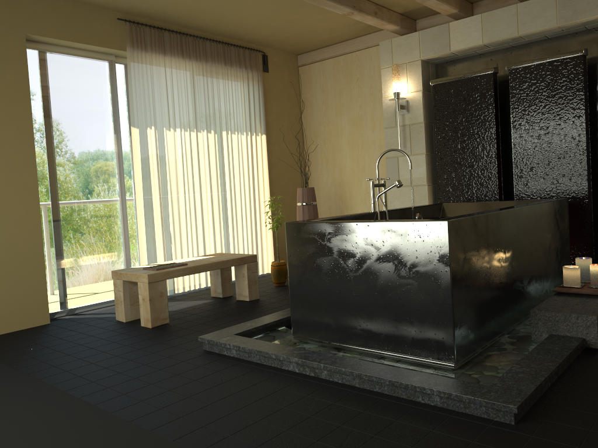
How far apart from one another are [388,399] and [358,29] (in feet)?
14.5

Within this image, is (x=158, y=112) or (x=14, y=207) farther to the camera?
(x=158, y=112)

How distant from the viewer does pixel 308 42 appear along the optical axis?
6.00 meters

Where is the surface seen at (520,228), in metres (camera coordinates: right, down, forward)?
(1.37, 0.08, 3.22)

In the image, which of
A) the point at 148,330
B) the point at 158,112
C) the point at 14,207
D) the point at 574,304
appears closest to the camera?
the point at 574,304

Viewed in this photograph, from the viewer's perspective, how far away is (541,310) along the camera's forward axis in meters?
2.83

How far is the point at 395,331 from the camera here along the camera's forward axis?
2711 millimetres

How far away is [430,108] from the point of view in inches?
205

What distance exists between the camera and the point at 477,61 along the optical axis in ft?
16.4

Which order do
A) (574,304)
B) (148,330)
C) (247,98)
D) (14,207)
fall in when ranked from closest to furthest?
(574,304)
(148,330)
(14,207)
(247,98)

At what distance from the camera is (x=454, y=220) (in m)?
2.52

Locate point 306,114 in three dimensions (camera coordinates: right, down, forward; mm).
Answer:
(99, -1283, 6499)

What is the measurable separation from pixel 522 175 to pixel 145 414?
12.1 feet

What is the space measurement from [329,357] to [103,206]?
2959 mm

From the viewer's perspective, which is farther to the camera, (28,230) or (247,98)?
(247,98)

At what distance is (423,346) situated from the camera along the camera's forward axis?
261 centimetres

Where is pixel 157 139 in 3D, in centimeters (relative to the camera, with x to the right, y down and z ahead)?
(-134, -73, 493)

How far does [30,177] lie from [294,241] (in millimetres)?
2343

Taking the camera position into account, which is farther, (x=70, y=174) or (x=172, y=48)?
(x=172, y=48)

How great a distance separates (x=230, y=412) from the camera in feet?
7.31

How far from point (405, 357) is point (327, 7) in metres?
3.12

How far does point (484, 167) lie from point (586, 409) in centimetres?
302

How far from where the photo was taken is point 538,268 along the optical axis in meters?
3.48
